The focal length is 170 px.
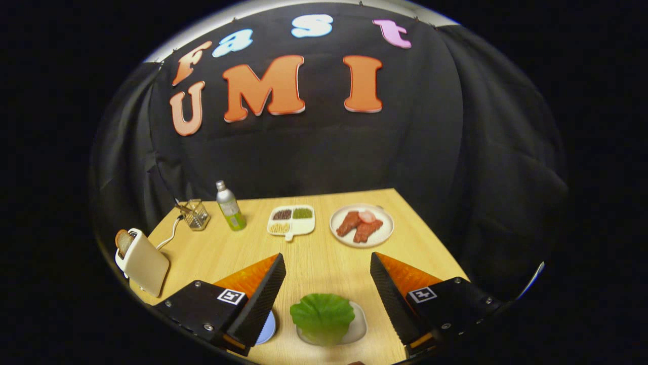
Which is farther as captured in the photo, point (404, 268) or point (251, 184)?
point (251, 184)

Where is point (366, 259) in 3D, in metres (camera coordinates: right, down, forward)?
(0.094, 0.202, 0.374)

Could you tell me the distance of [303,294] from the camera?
286mm

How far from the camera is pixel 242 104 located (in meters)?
0.510

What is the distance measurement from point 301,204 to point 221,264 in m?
0.400

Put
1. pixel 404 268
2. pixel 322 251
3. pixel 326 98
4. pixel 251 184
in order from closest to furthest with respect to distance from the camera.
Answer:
pixel 404 268
pixel 322 251
pixel 326 98
pixel 251 184

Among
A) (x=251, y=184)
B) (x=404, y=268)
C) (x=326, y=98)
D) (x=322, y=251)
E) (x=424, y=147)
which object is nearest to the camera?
(x=404, y=268)

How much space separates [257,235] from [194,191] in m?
0.719

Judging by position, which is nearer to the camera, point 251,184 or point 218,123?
point 218,123

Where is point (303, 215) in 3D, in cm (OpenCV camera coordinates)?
(-8.6, 10.4, 55.6)

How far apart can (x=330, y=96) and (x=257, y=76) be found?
0.303 m

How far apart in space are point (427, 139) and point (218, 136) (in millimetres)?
910

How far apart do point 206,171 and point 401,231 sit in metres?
0.938

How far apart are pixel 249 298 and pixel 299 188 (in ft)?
2.191

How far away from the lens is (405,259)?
13.97 inches

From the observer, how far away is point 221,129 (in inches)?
22.54

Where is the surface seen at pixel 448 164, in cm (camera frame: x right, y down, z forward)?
(57.7, -13.6, 64.1)

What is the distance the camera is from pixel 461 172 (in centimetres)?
61.5

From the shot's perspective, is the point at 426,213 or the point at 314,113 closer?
the point at 314,113

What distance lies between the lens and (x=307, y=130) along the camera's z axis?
587 mm

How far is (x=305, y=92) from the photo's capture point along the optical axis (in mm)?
505

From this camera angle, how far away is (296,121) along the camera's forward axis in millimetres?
567

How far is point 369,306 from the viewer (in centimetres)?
24.7
